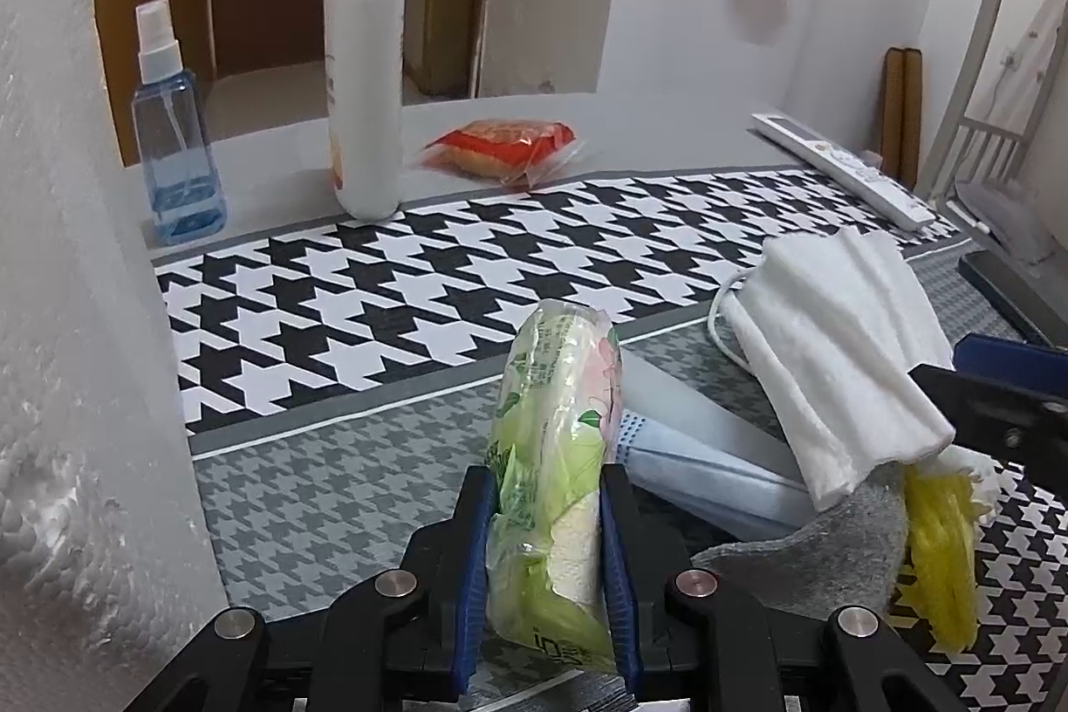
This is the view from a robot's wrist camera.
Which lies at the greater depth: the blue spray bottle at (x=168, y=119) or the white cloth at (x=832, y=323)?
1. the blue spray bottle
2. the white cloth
1. the blue spray bottle
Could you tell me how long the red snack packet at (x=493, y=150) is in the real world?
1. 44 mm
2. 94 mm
2. 94 mm
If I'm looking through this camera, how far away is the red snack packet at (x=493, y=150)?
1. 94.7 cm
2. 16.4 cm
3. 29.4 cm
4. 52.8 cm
3. 29.4 cm
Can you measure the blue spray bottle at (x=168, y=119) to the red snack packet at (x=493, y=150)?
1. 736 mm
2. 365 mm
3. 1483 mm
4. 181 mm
4. 181 mm
